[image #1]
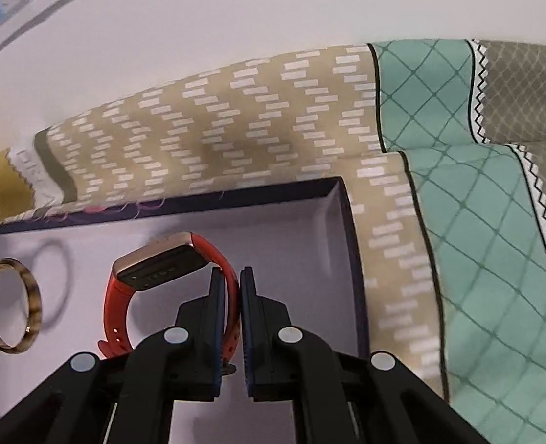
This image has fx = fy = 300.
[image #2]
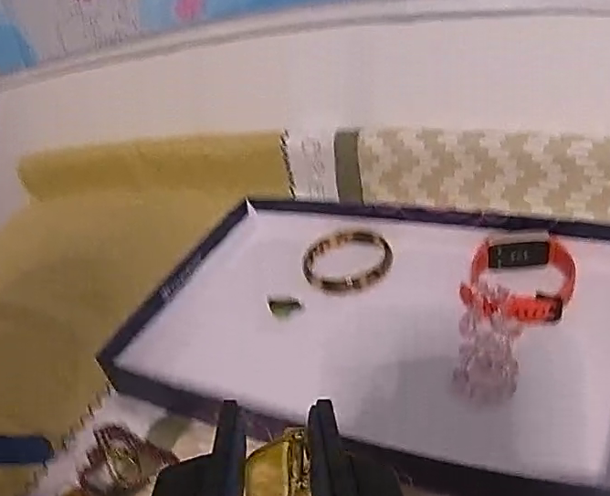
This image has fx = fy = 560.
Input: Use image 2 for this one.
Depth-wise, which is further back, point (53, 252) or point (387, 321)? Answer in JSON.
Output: {"result": "point (53, 252)"}
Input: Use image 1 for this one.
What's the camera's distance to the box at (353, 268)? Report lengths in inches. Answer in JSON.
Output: {"result_in": 4.7}
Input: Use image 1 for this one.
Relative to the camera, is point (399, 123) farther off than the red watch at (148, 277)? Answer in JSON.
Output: {"result": true}
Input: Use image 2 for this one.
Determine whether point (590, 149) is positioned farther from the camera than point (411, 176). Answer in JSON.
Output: {"result": false}
